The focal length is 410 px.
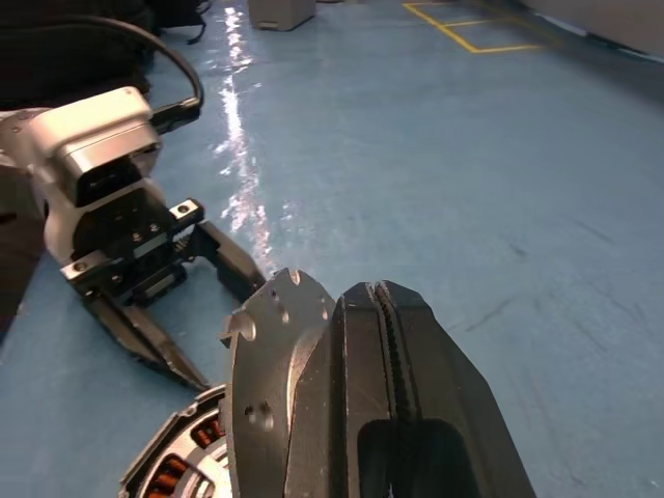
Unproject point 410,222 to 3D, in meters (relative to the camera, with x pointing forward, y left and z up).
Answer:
(0.291, -0.059, 0.019)

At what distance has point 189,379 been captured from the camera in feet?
0.63

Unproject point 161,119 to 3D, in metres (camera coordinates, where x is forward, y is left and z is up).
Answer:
(0.204, 0.083, 0.065)

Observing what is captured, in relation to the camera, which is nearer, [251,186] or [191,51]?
[251,186]

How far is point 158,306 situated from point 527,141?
0.34 metres

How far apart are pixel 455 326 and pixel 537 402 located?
0.05 m

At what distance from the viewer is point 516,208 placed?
29.9 cm

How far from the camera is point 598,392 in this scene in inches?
7.72

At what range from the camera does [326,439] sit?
0.196 feet

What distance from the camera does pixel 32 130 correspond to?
0.545 ft

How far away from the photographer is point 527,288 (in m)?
0.24

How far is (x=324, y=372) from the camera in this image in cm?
6.9

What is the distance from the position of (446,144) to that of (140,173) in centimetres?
26.7

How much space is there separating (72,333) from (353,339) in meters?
0.22

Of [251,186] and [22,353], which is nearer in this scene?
[22,353]

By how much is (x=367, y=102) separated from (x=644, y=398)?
0.36m

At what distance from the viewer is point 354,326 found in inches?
2.98

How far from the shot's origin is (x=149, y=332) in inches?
7.71

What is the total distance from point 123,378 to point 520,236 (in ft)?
0.84

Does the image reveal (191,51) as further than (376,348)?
Yes

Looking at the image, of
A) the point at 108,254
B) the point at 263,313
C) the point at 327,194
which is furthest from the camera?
the point at 327,194

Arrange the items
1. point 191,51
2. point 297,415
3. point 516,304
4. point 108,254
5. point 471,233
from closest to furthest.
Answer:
point 297,415 → point 108,254 → point 516,304 → point 471,233 → point 191,51

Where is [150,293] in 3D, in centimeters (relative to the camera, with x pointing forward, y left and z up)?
(23.6, 10.2, -2.5)
